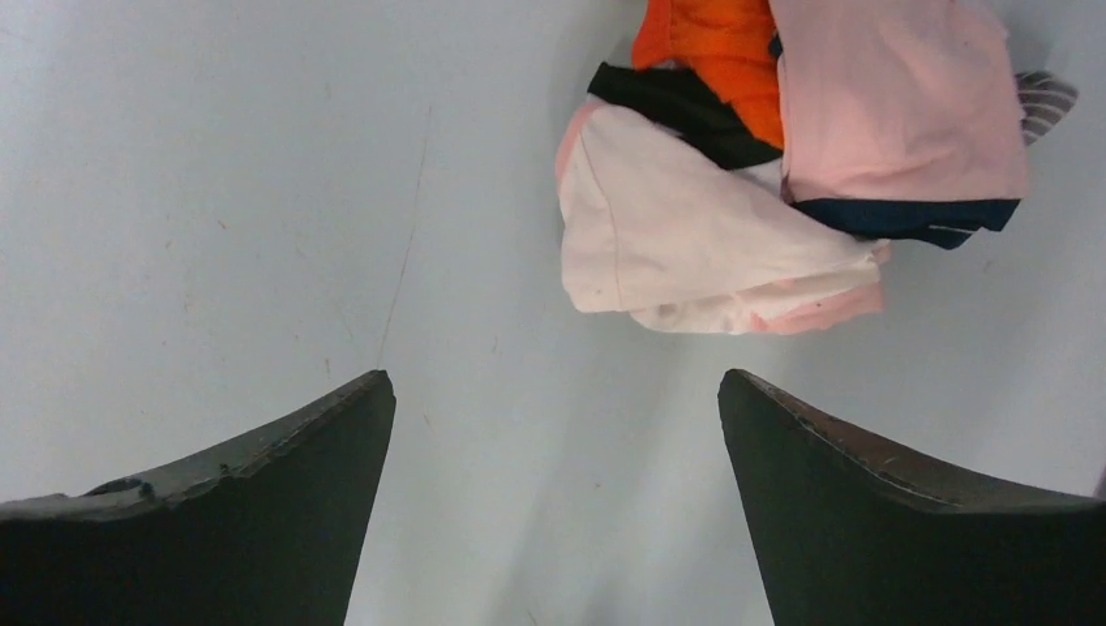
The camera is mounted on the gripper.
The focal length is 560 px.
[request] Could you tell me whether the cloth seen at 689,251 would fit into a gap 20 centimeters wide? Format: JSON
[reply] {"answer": true}
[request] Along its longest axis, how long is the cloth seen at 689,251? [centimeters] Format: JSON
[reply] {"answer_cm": 16.7}
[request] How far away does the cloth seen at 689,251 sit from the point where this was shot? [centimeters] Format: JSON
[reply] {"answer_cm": 30.3}
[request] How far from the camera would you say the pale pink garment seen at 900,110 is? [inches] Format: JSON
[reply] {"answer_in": 10.4}
